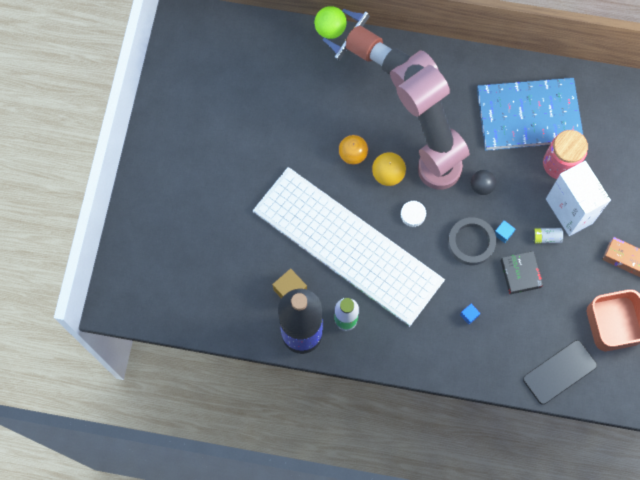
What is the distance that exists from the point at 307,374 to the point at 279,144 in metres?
0.750

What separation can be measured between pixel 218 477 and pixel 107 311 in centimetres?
43.6

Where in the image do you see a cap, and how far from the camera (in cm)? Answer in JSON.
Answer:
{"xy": [413, 214], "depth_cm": 256.6}

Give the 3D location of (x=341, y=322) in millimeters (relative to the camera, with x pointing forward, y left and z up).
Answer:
(2442, -46, -175)

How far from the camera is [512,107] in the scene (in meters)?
2.638

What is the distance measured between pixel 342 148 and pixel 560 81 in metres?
0.534

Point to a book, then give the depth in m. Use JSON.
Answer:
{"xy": [527, 112], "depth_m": 2.634}

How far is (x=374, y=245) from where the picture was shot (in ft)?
8.361

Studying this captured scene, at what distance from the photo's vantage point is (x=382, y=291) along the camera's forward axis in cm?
251.9

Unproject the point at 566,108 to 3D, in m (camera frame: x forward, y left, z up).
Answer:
(2.637, -0.564, 0.301)

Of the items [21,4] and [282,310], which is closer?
[282,310]

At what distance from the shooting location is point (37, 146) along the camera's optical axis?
3292 millimetres

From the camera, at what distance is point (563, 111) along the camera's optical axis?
2.635 m

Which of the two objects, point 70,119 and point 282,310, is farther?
point 70,119

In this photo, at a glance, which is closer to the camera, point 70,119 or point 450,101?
point 450,101

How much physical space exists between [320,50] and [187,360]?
0.946 m

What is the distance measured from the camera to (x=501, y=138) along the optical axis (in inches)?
103.00

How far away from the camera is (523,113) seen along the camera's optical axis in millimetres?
2633

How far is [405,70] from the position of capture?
2.493 meters
